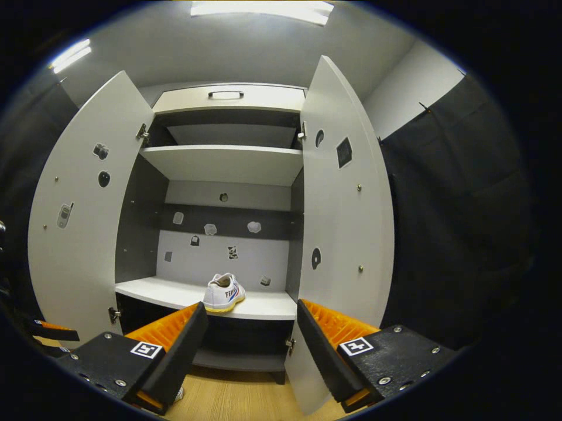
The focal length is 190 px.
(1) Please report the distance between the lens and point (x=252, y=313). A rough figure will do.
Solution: Around 37 centimeters.
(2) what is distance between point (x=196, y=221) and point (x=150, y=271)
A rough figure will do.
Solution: Around 29 centimeters.
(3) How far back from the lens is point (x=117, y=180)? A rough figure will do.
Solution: Around 33 centimeters.
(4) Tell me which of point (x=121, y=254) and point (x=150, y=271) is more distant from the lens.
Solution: Point (x=150, y=271).
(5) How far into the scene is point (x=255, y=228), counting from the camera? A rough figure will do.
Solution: Around 67 centimeters.
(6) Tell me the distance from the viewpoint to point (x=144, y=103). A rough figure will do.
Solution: Around 35 centimeters.
